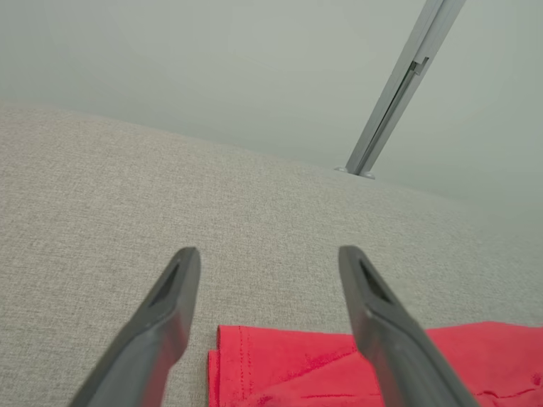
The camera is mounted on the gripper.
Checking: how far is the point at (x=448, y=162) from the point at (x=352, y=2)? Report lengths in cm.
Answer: 43.3
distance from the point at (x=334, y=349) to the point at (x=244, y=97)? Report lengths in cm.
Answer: 55.8
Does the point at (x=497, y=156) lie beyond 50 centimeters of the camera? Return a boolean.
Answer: true
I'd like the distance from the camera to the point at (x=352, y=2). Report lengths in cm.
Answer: 59.6
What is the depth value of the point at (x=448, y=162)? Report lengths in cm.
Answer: 81.7
